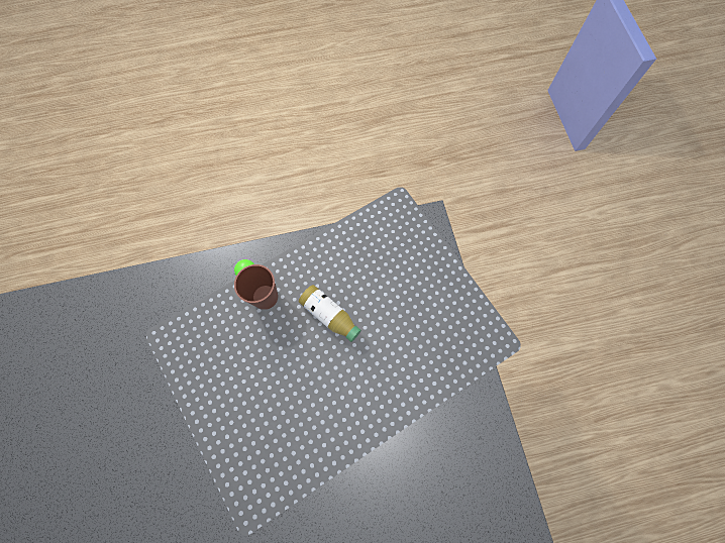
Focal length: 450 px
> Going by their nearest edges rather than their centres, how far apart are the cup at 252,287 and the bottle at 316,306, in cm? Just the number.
4.4
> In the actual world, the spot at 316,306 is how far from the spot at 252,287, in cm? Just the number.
13.9
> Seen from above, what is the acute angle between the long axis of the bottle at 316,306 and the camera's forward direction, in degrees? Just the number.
48
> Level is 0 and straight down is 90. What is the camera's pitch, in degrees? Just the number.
71
